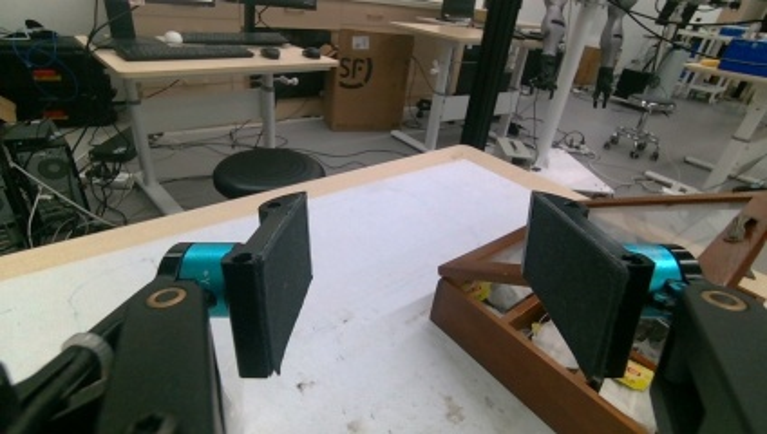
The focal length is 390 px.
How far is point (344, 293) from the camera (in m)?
0.391
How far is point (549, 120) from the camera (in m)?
2.221
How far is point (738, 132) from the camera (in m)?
2.209
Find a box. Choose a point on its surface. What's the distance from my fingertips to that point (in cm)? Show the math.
Where the fingertips would meet: pixel (418, 223), depth ≈ 11.2 cm
Box: pixel (366, 85), depth ≈ 258.9 cm
Forward = object depth − fingertip depth = 258.9 − 11.2 = 247.7 cm
Right of the fingertips ≈ -12.5 cm
Down from the fingertips ≈ -86.6 cm
Total distance = √(forward² + right² + down²) = √(247.7² + (-12.5)² + (-86.6)²) = 262.7 cm
